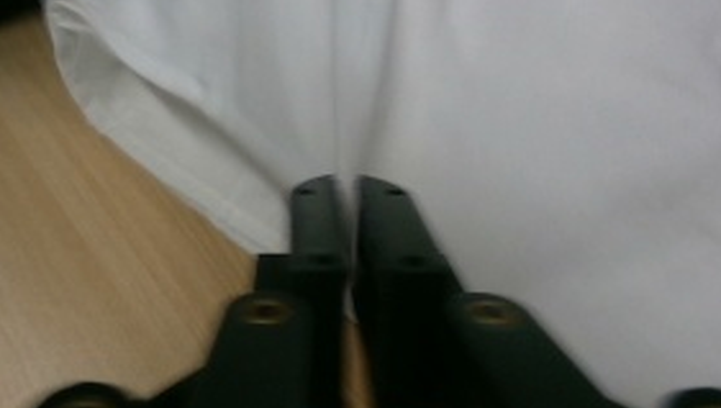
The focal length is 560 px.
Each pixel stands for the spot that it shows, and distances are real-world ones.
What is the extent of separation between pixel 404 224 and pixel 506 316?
23 millimetres

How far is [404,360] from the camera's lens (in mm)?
82

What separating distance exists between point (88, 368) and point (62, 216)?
2.09 inches

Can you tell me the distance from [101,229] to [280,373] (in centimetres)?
13.1

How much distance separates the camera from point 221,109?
0.519 feet

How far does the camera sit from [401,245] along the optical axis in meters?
0.084

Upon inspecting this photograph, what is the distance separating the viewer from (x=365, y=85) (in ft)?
0.544

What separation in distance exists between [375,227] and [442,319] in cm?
2.0

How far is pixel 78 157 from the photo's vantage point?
18.3 cm

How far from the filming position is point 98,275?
159 mm

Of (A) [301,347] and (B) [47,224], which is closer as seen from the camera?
(A) [301,347]

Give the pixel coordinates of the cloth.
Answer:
(578, 57)

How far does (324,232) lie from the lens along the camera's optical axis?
88mm

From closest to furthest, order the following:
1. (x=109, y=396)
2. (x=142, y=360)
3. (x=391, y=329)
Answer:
(x=109, y=396) → (x=391, y=329) → (x=142, y=360)

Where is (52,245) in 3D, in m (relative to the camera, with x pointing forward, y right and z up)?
(0.163, -0.096, -0.013)

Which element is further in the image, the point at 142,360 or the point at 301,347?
the point at 142,360

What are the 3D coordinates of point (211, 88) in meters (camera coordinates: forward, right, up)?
(0.160, -0.044, 0.034)

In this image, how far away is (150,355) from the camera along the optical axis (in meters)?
0.148
